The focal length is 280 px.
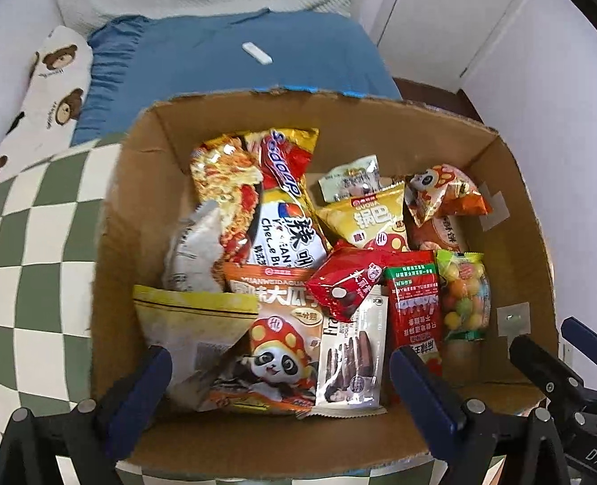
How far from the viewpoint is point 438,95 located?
163.6 centimetres

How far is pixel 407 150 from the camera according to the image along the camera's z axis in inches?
9.61

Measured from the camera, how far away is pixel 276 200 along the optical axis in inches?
8.17

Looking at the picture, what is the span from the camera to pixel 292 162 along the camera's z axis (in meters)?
0.230

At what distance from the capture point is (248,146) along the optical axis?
209 millimetres

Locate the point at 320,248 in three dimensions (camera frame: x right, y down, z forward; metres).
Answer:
(0.017, 0.005, 0.217)

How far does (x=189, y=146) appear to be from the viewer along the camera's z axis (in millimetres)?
220

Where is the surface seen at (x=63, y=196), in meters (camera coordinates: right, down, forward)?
(-0.266, -0.061, 0.227)

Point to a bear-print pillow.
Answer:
(49,98)

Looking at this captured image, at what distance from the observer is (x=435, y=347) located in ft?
0.700

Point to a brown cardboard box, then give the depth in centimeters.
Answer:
(277, 439), 14.5 centimeters

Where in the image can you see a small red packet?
(345, 285)

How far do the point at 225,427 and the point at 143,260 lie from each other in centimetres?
13.7

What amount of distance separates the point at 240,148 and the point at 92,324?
6.60 inches

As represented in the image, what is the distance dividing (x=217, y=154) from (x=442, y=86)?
2.195m

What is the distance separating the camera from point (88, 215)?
22.5 cm

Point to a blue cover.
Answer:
(232,58)

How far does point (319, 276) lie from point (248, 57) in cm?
96.9

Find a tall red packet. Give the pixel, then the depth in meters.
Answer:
(414, 304), 0.217 meters

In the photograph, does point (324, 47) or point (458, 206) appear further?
point (324, 47)

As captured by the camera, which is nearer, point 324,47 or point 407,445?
point 407,445
